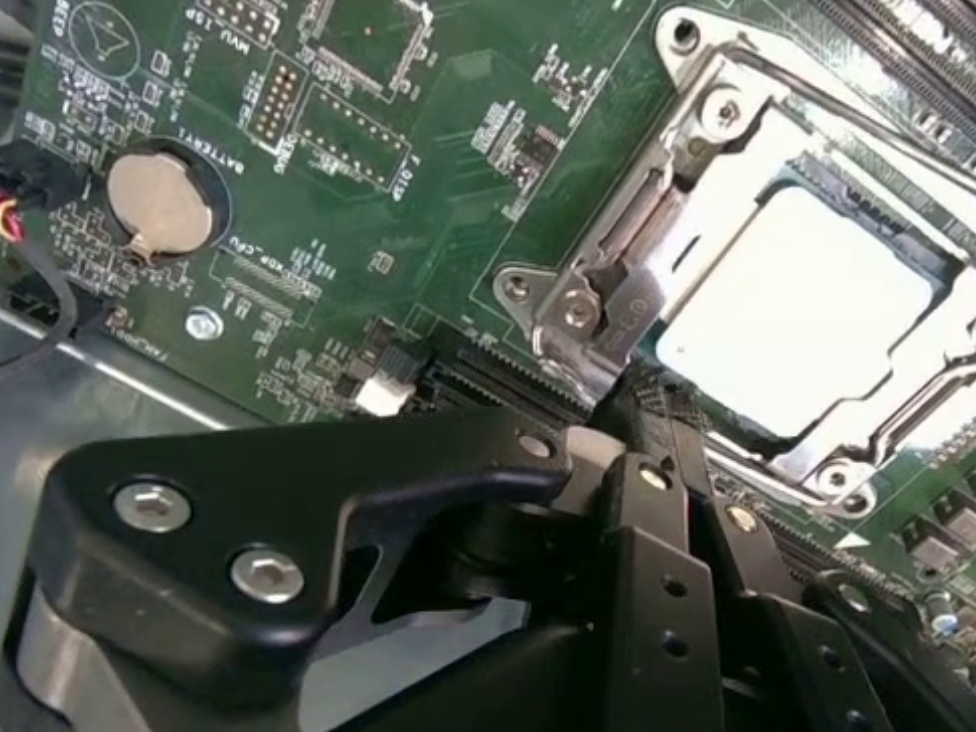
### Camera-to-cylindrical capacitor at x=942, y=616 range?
19.9 centimeters

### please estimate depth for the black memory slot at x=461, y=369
17.1 centimeters

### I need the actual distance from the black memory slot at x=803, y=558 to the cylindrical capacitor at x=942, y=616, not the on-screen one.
3.9 centimeters

